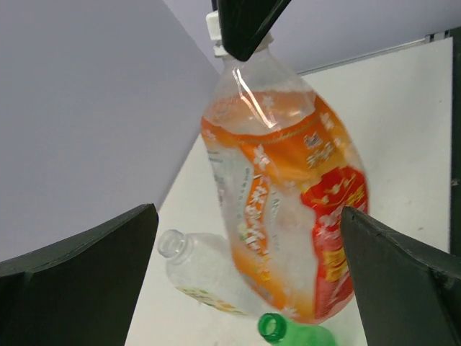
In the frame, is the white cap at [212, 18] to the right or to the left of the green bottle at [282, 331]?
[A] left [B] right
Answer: [A] left
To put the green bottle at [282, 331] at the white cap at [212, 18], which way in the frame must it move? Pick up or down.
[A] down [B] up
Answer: [B] up
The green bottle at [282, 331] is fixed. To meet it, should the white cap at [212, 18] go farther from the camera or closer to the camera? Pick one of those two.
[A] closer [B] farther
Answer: [B] farther
